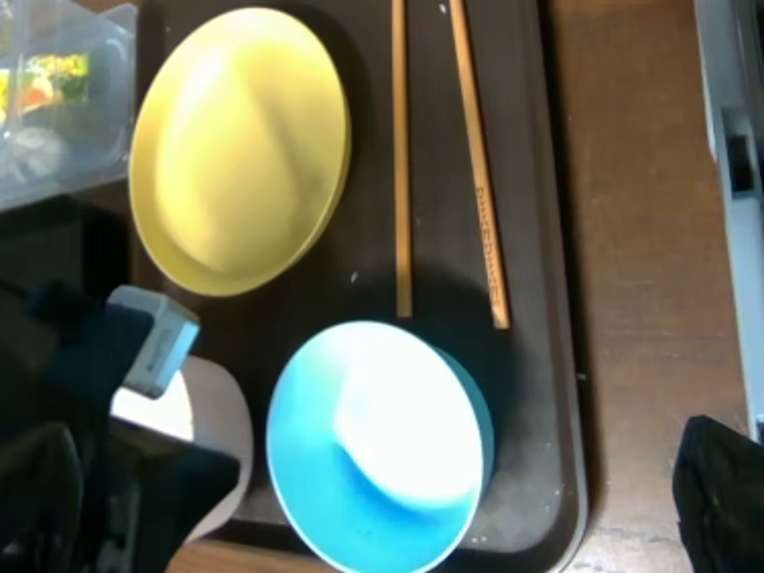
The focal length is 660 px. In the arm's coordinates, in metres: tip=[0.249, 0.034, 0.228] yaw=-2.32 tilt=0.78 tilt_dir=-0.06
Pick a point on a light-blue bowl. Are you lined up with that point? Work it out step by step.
Light-blue bowl: pixel (380, 419)
Spot straight below the gripper: (649, 380)
Error right in the picture: about -0.136 m
Error up in the picture: about -0.025 m
Picture right, in the arm's axes = (cos(yaw), sin(yaw)) = (cos(-2.32), sin(-2.32)) = (-0.681, -0.732)
Picture up, in the arm's axes = (-sin(yaw), cos(yaw)) = (0.732, -0.681)
Move = error right * picture right + error up * picture up = -0.136 * (-0.681, -0.732) + (-0.025) * (0.732, -0.681) = (0.074, 0.117) m
Goal = tip + move = (0.249, 0.034) + (0.074, 0.117) = (0.323, 0.151) m
Distance to move = sqrt(0.074^2 + 0.117^2) = 0.138 m
Lined up (within 0.02 m)? 0.138 >= 0.02, so no
